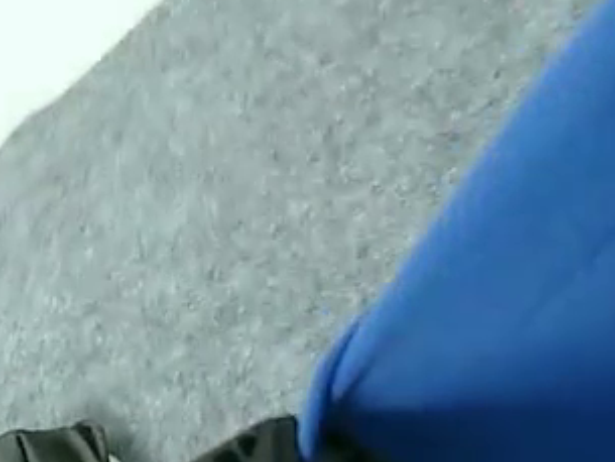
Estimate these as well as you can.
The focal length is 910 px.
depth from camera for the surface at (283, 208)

About 12.8in

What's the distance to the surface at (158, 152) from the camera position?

About 15.0in

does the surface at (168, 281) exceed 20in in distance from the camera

No

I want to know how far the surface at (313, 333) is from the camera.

About 11.6in

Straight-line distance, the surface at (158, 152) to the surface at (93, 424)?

About 4.7in

